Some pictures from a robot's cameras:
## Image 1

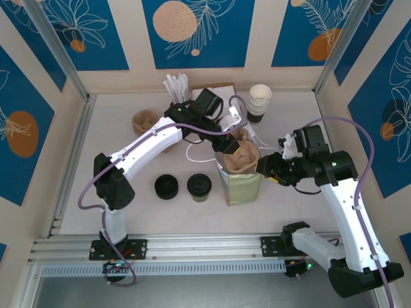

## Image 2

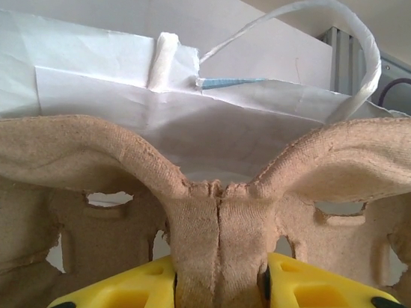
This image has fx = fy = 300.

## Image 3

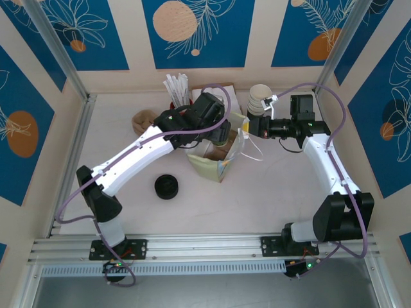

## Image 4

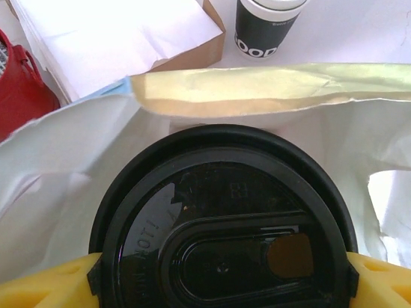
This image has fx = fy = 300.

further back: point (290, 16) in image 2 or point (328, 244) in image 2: Point (290, 16) in image 2.
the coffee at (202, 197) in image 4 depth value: 8.9 cm.
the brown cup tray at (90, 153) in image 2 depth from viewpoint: 8.3 cm.
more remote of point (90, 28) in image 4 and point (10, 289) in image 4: Point (90, 28) in image 4.
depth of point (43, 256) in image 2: 11.8 cm.
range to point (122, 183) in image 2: 10.3 cm.
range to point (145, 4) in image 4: 38.5 cm.
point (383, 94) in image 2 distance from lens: 55.1 cm.
